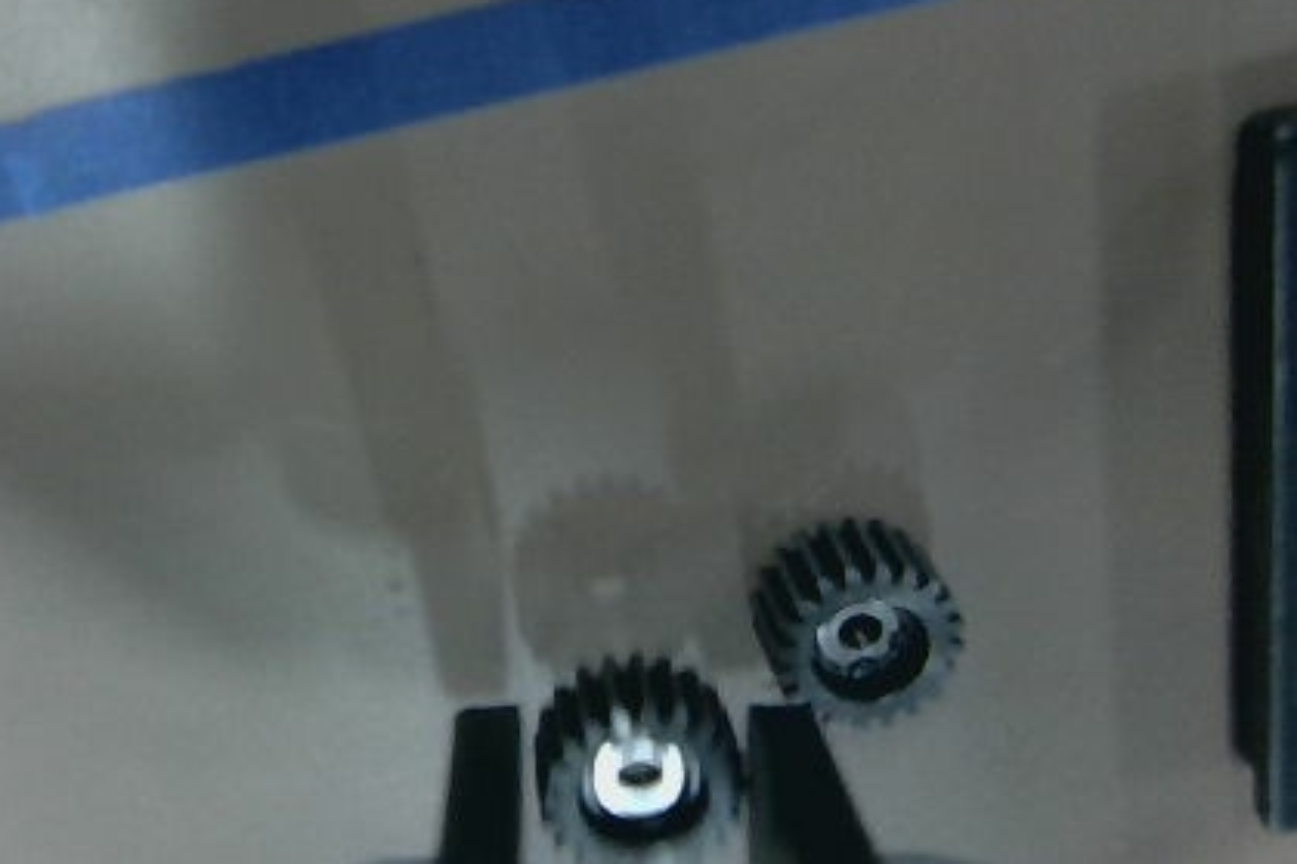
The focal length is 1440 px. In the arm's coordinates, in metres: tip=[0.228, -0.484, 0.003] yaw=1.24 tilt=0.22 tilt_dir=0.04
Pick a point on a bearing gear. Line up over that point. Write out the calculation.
Bearing gear: at (629, 775)
Going straight down, the gripper lands at: (633, 796)
Offset right in the picture ≈ -0.001 m
Offset up in the picture ≈ 0.002 m
Picture right, in the arm's axes = (cos(yaw), sin(yaw)) = (cos(1.24), sin(1.24)) = (0.325, 0.946)
Picture up, in the arm's axes = (-sin(yaw), cos(yaw)) = (-0.946, 0.325)
Move = offset right × picture right + offset up × picture up = -0.001 × (0.325, 0.946) + 0.002 × (-0.946, 0.325) = (-0.002, 0.000) m
Goal = tip + move = (0.228, -0.484) + (-0.002, 0.000) = (0.226, -0.484) m
Distance to move = √((-0.002)² + 0.000²) = 0.002 m
Already lined up (within 0.02 m)? 0.002 < 0.02, so yes
